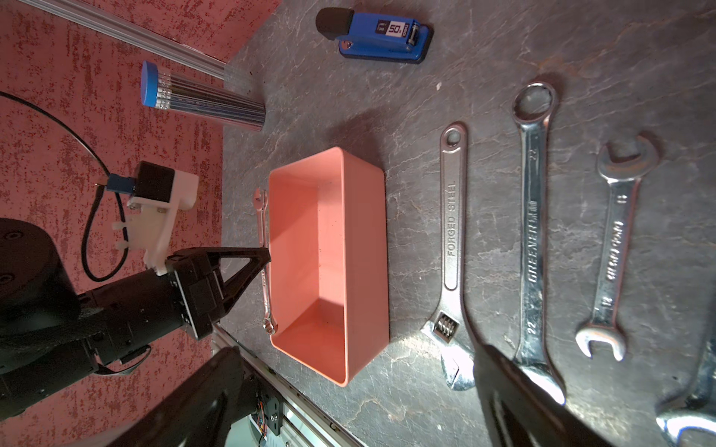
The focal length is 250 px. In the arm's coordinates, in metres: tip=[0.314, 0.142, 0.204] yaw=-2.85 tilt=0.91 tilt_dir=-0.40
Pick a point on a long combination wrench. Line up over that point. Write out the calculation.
Long combination wrench: pixel (530, 359)
Spot straight below the gripper: (502, 289)
Offset right in the picture ≈ 0.021 m
Offset up in the picture ≈ -0.052 m
Picture right, in the arm's axes = (cos(yaw), sin(yaw)) = (cos(-2.85), sin(-2.85)) = (-0.958, -0.287)
Picture up, in the arm's axes = (-sin(yaw), cos(yaw)) = (0.287, -0.958)
Move = offset right × picture right + offset up × picture up = 0.021 × (-0.958, -0.287) + (-0.052) × (0.287, -0.958) = (-0.035, 0.044) m
New position = tip + move = (0.314, 0.142) + (-0.035, 0.044) = (0.279, 0.186) m
Length of the move = √((-0.035)² + 0.044²) = 0.056 m
Lined up already (within 0.02 m)? 0.056 ≥ 0.02, so no
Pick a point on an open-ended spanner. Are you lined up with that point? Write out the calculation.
Open-ended spanner: pixel (622, 174)
Spot straight below the gripper: (502, 289)
Offset right in the picture ≈ 0.082 m
Offset up in the picture ≈ 0.087 m
Picture right, in the arm's axes = (cos(yaw), sin(yaw)) = (cos(-2.85), sin(-2.85)) = (-0.958, -0.287)
Picture up, in the arm's axes = (-sin(yaw), cos(yaw)) = (0.287, -0.958)
Move = offset right × picture right + offset up × picture up = 0.082 × (-0.958, -0.287) + 0.087 × (0.287, -0.958) = (-0.054, -0.107) m
New position = tip + move = (0.314, 0.142) + (-0.054, -0.107) = (0.260, 0.035) m
Length of the move = √((-0.054)² + (-0.107)²) = 0.120 m
Lined up (within 0.02 m)? 0.120 ≥ 0.02, so no
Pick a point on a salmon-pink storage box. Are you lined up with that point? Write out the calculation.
Salmon-pink storage box: pixel (326, 191)
Spot straight below the gripper: (502, 289)
Offset right in the picture ≈ -0.244 m
Offset up in the picture ≈ 0.113 m
Picture right, in the arm's axes = (cos(yaw), sin(yaw)) = (cos(-2.85), sin(-2.85)) = (-0.958, -0.287)
Picture up, in the arm's axes = (-sin(yaw), cos(yaw)) = (0.287, -0.958)
Move = offset right × picture right + offset up × picture up = -0.244 × (-0.958, -0.287) + 0.113 × (0.287, -0.958) = (0.266, -0.038) m
New position = tip + move = (0.314, 0.142) + (0.266, -0.038) = (0.580, 0.104) m
Length of the move = √(0.266² + (-0.038)²) = 0.269 m
Lined up (within 0.02 m)? 0.269 ≥ 0.02, so no
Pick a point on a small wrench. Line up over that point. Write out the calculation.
Small wrench: pixel (272, 328)
Spot straight below the gripper: (502, 289)
Offset right in the picture ≈ -0.254 m
Offset up in the picture ≈ -0.071 m
Picture right, in the arm's axes = (cos(yaw), sin(yaw)) = (cos(-2.85), sin(-2.85)) = (-0.958, -0.287)
Picture up, in the arm's axes = (-sin(yaw), cos(yaw)) = (0.287, -0.958)
Move = offset right × picture right + offset up × picture up = -0.254 × (-0.958, -0.287) + (-0.071) × (0.287, -0.958) = (0.223, 0.141) m
New position = tip + move = (0.314, 0.142) + (0.223, 0.141) = (0.537, 0.283) m
Length of the move = √(0.223² + 0.141²) = 0.264 m
Lined up already (within 0.02 m)? 0.264 ≥ 0.02, so no
